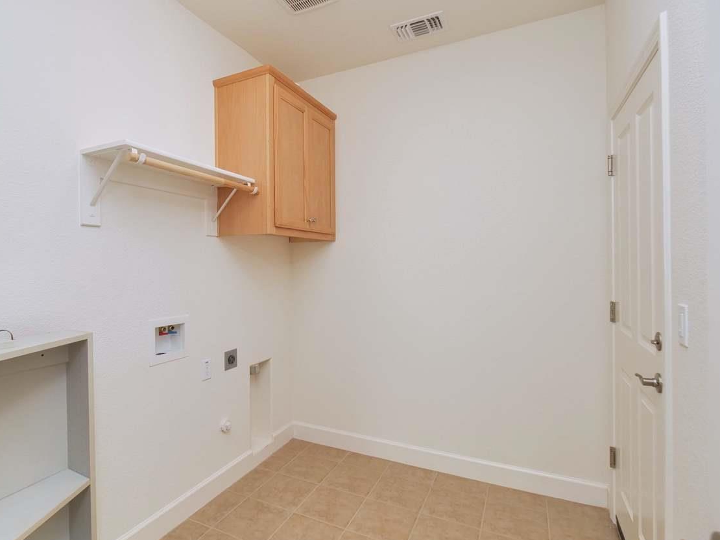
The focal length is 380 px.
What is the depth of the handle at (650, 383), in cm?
132.4
